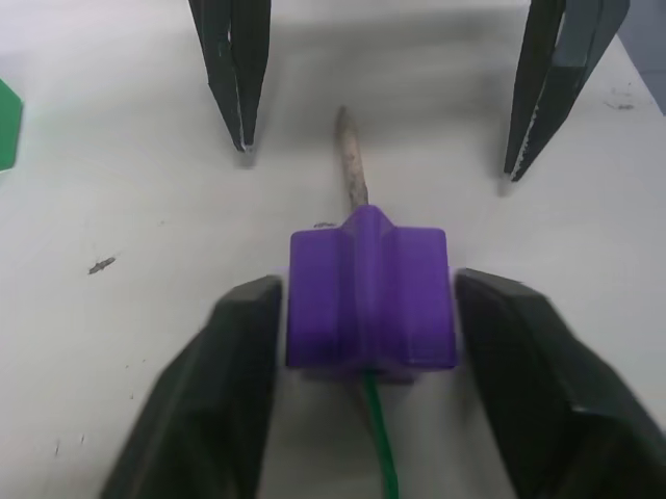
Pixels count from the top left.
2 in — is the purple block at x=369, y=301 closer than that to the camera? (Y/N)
N.

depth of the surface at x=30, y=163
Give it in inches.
About 5.1 in.

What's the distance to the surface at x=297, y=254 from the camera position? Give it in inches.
About 3.4 in.

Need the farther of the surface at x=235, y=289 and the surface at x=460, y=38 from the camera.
The surface at x=460, y=38.

